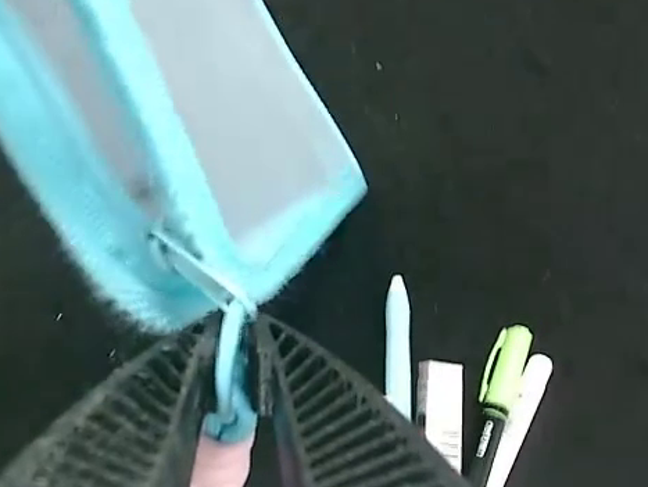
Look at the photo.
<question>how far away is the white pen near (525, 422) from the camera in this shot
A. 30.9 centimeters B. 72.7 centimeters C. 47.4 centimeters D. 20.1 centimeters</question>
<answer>A</answer>
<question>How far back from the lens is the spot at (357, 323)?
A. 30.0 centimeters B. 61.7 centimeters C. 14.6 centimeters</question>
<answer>A</answer>
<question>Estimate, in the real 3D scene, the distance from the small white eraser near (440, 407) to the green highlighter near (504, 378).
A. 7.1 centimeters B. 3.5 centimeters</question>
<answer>B</answer>
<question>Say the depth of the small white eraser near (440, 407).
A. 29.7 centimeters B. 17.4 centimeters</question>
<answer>A</answer>
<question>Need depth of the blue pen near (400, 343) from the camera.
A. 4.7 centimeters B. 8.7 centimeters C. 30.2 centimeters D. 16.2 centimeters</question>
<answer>C</answer>
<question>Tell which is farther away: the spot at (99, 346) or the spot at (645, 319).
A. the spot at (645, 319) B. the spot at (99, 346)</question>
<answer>A</answer>
